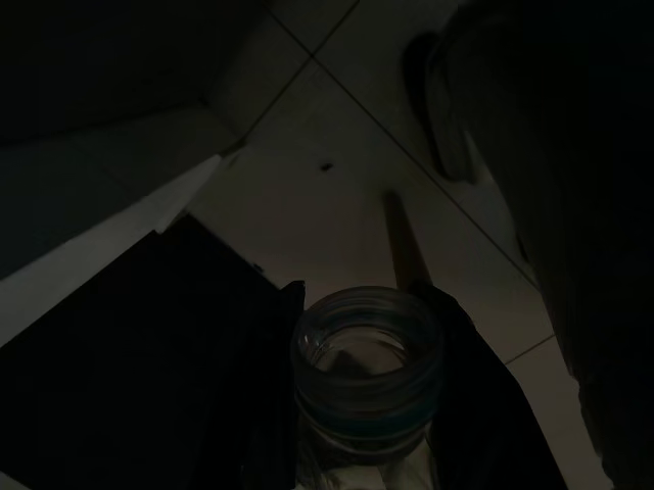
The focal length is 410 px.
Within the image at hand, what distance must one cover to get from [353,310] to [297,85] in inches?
20.96

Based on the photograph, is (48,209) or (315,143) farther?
(315,143)

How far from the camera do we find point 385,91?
55.9 centimetres

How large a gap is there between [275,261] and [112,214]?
0.398 metres

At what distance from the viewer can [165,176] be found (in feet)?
1.255

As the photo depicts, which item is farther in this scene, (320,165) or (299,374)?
(320,165)

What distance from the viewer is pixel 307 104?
1.903ft

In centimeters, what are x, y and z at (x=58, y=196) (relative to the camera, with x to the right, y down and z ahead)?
(-17.7, -2.8, 27.1)

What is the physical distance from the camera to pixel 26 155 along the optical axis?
275mm

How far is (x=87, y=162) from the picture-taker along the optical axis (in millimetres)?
315

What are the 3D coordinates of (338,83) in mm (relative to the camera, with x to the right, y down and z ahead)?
(13, -211, 563)

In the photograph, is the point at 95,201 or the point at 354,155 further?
the point at 354,155

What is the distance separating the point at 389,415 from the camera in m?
0.072

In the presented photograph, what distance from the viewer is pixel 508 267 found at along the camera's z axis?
62.8cm

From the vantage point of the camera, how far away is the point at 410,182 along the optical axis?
603 mm

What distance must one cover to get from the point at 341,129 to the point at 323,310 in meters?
0.527

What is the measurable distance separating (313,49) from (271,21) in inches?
2.48
